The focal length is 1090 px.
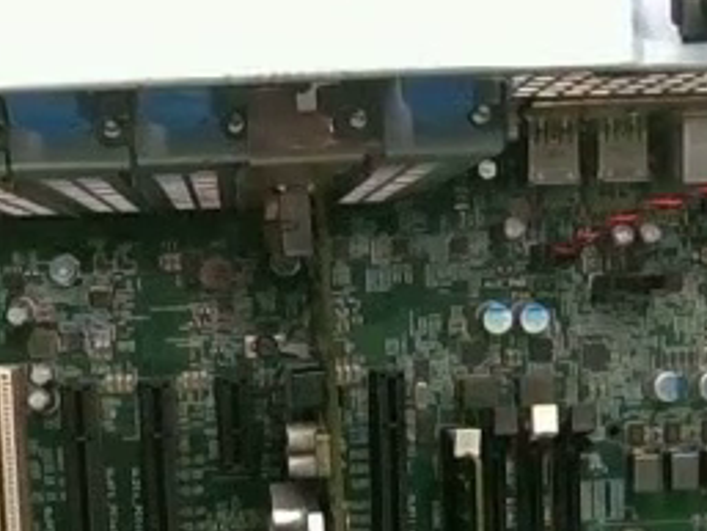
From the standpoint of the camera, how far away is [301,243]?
22.0cm

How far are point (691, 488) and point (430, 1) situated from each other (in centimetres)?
19.5

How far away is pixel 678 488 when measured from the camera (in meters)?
0.293

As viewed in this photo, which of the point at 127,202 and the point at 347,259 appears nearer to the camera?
the point at 127,202

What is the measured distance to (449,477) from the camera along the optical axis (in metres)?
0.289

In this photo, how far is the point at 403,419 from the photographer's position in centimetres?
28.5

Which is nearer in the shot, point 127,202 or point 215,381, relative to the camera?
point 127,202

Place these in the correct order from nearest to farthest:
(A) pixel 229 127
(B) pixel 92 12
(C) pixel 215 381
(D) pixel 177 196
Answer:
(B) pixel 92 12
(A) pixel 229 127
(D) pixel 177 196
(C) pixel 215 381

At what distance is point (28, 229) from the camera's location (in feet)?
0.926

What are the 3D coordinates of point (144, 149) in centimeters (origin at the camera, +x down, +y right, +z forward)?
(-1.9, -3.5, 17.9)

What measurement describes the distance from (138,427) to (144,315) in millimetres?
30

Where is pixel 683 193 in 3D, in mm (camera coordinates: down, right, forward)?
(-16, 76, 260)

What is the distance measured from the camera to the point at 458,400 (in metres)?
0.293

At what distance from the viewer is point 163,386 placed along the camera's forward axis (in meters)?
0.281

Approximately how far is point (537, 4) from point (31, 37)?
64mm

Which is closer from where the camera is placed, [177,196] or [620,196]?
[177,196]

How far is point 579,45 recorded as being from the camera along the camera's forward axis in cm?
14.5

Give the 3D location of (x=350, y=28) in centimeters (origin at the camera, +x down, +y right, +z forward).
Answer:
(-3.0, -0.1, 14.2)

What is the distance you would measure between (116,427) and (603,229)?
0.135m

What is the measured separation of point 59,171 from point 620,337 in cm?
17.2

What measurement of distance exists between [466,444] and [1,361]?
0.124 metres

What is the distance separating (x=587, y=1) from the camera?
146mm

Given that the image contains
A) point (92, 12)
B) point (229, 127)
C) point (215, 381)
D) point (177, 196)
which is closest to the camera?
point (92, 12)
